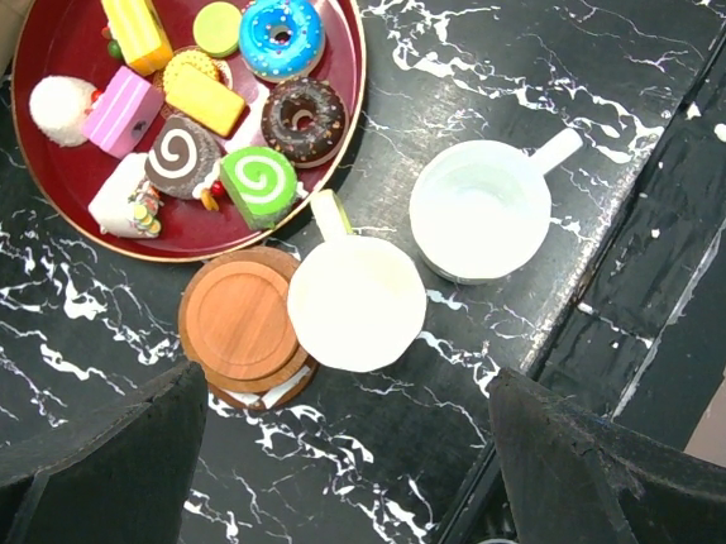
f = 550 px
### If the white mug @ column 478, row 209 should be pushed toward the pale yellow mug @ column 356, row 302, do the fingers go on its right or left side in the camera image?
Right

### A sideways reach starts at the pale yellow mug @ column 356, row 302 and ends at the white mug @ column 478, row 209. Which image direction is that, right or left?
Right

